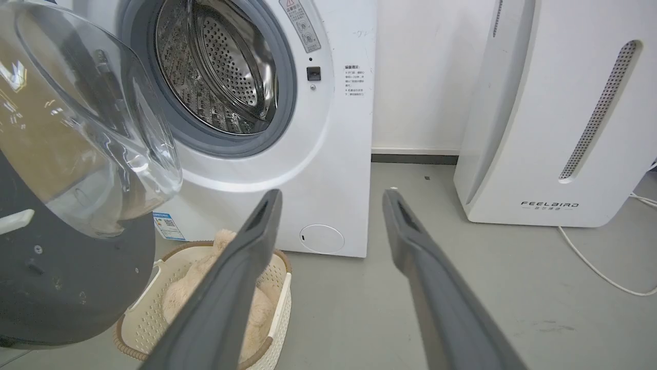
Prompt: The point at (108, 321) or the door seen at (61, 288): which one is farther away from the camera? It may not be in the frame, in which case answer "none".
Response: point at (108, 321)

